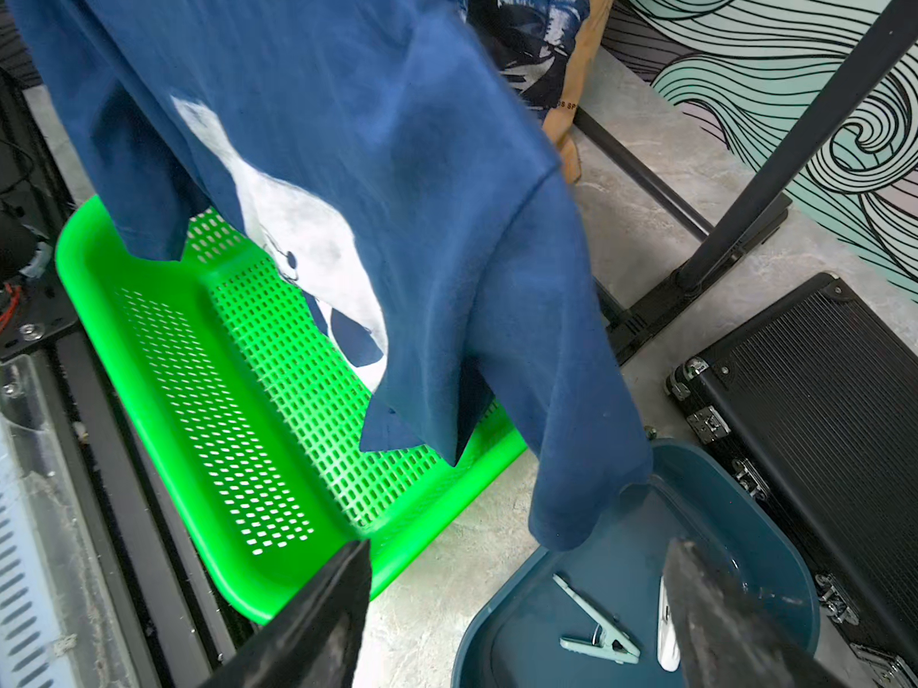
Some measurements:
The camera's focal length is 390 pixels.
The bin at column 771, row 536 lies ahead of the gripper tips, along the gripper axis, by 134 mm.
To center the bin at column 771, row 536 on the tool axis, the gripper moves 191 mm right and 161 mm down.
